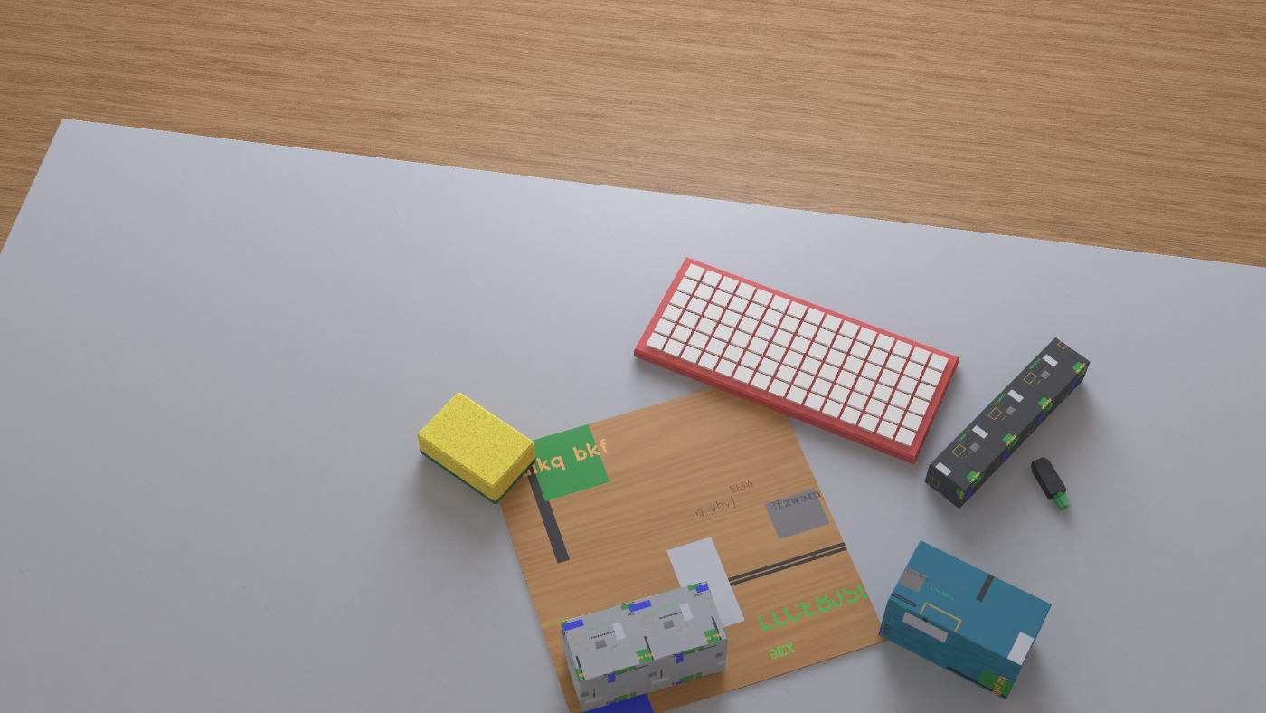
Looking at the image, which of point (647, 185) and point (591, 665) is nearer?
point (591, 665)

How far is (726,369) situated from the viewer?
5.558 ft

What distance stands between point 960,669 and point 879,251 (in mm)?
480

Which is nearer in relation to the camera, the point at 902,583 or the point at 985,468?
the point at 902,583

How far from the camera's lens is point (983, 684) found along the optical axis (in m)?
1.516

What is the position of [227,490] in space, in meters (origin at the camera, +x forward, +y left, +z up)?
(1.642, 0.392, -0.130)

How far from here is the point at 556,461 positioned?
1.654 meters

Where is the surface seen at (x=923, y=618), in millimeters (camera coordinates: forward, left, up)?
(1480, -253, -228)

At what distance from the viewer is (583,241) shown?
180.5 centimetres

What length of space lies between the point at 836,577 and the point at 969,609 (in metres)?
0.147

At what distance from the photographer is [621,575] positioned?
158.7 centimetres

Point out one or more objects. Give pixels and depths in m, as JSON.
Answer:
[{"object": "box", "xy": [644, 645], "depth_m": 1.473}]

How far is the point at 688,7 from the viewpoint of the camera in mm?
3182

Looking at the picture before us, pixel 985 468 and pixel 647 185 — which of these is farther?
pixel 647 185

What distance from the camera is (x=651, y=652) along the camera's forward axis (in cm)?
146.9

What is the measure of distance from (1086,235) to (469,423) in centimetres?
157.4

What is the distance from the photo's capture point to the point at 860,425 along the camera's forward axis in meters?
1.657

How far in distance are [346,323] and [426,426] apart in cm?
17.9
